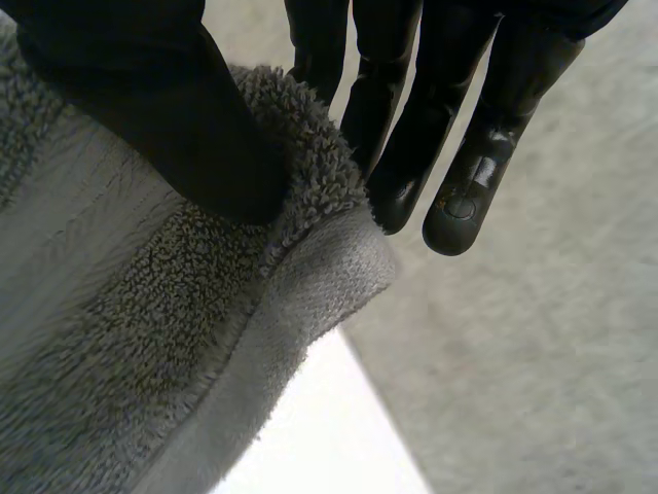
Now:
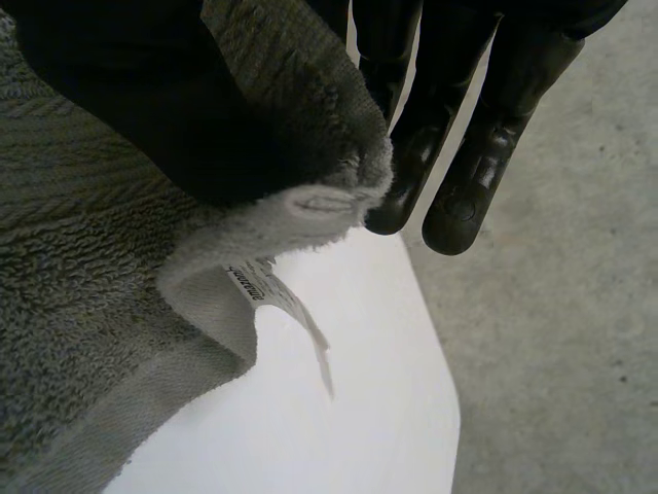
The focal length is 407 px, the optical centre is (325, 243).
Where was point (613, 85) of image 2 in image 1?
[499, 252]
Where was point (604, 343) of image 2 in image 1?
[552, 457]
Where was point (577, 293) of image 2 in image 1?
[519, 415]
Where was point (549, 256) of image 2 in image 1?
[489, 386]
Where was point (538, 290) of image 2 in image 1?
[488, 415]
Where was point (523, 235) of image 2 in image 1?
[465, 370]
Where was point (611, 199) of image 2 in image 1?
[522, 335]
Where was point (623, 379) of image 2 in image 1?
[577, 488]
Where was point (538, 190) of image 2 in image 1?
[467, 334]
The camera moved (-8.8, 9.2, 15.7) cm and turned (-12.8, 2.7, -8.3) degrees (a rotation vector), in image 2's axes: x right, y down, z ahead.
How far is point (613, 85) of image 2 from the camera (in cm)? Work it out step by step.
In image 1: (499, 252)
Lens distortion: small
Corrected for the turn = (499, 252) rotated by (12.8, -2.7, 8.3) degrees = (482, 185)
Parallax in x = 482 - 613 = -131 px
Pixels from centre = 482 - 325 = 157 px
Depth = (focal length × move right - pixels from centre × move ahead) / parallax = (407 × (-8.8) - 157 × 15.7) / (-131) = (-3581.6 - 2464.9) / (-131) = -6046.5 / (-131) = 46.2 cm
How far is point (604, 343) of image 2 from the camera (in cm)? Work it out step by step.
In image 1: (552, 457)
Lens distortion: small
Corrected for the turn = (552, 457) rotated by (12.8, -2.7, 8.3) degrees = (485, 373)
Parallax in x = 485 - 604 = -119 px
Pixels from centre = 485 - 325 = 160 px
Depth = (focal length × move right - pixels from centre × move ahead) / parallax = (407 × (-8.8) - 160 × 15.7) / (-119) = (-3581.6 - 2512) / (-119) = -6093.6 / (-119) = 51.2 cm
